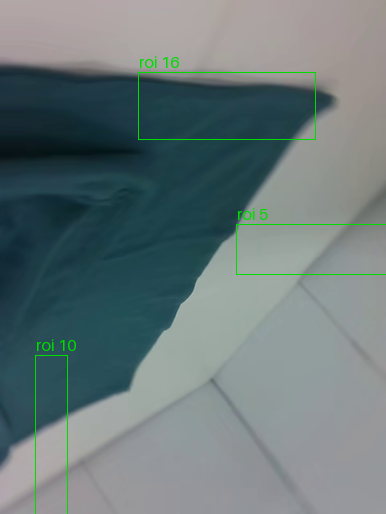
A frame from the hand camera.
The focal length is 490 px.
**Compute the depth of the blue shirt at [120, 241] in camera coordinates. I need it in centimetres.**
43.1

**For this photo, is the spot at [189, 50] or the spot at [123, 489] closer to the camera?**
spot at [189, 50]

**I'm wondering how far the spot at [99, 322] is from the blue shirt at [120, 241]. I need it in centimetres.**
13.4

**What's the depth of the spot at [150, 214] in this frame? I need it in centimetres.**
42.9

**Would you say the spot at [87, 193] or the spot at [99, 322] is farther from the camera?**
spot at [99, 322]

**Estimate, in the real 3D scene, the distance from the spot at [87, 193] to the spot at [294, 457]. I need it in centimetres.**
91.2

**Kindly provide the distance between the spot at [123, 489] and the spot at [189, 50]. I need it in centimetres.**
86.4

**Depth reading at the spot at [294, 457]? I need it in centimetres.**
106.4

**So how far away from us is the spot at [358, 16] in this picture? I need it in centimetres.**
40.0

